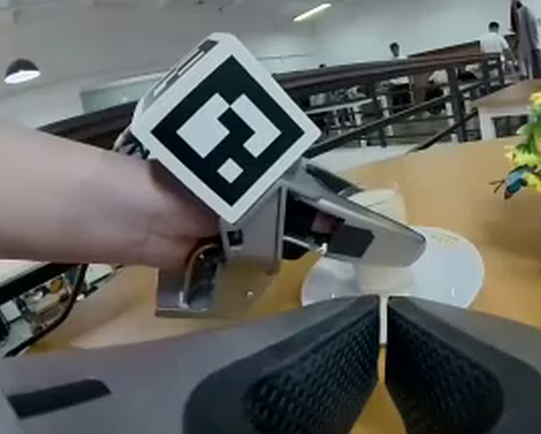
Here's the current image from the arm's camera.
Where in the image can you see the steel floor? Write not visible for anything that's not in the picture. not visible
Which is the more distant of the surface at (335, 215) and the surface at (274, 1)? the surface at (274, 1)
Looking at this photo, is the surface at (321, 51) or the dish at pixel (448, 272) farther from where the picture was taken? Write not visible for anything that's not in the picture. the surface at (321, 51)
